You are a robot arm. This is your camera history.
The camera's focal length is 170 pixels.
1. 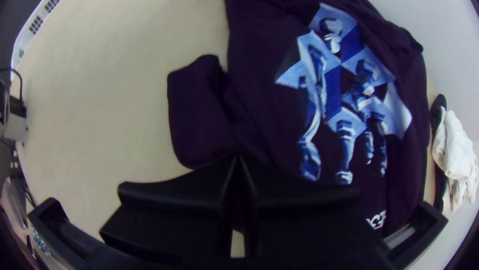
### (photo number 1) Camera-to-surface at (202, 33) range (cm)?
17.6cm.

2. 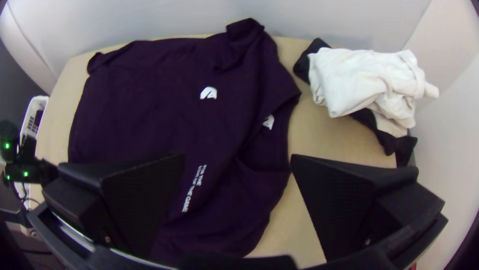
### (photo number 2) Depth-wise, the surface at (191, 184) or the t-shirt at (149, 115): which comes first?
The surface at (191, 184).

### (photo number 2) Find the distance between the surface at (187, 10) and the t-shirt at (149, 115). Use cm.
31.6cm.

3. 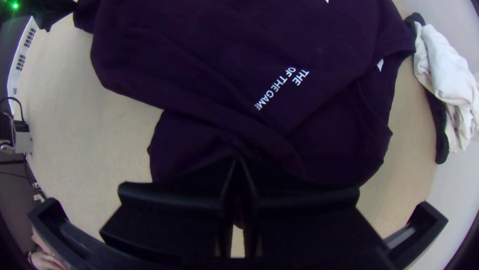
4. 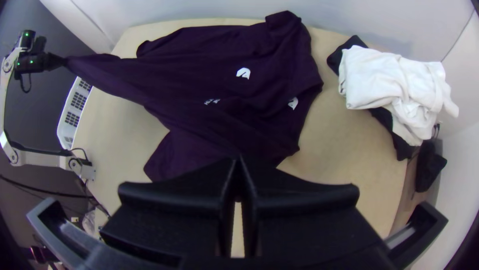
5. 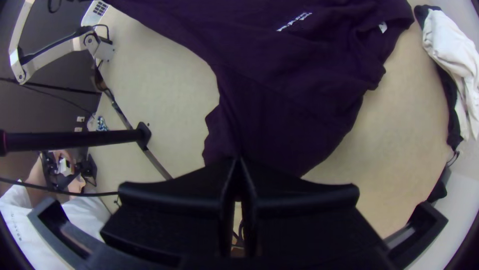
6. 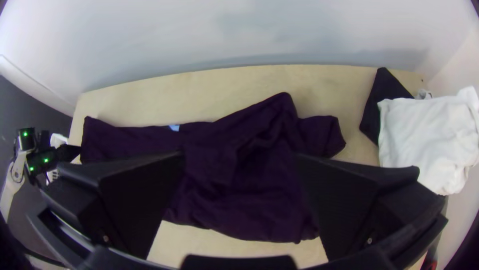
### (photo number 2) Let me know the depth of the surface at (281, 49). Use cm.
40.9cm.

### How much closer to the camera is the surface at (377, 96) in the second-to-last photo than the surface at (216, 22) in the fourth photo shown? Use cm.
30.0cm.

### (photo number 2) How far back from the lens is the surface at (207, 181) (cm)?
25.9cm.

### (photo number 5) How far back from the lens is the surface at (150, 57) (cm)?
35.1cm.

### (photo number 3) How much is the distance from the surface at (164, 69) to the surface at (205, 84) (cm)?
4.3cm.

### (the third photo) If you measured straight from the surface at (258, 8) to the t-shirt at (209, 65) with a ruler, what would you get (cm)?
7.8cm.

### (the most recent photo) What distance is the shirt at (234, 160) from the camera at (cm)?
21.5cm.

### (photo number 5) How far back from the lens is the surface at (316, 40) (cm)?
22.2cm.

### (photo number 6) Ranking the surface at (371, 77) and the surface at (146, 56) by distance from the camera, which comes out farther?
The surface at (146, 56).

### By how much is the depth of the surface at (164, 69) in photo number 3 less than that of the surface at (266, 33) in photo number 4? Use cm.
29.1cm.

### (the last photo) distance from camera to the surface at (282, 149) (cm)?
24.0cm.

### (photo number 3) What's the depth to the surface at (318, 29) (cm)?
15.0cm.

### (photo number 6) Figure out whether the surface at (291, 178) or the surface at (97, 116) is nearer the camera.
The surface at (291, 178).

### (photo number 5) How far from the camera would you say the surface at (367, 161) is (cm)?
21.8cm.

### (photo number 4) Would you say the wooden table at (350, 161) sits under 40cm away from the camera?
Yes.

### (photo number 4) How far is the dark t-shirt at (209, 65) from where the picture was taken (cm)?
43.6cm.

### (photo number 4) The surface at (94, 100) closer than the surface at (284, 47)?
No.

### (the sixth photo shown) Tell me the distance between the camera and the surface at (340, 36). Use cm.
29.4cm.

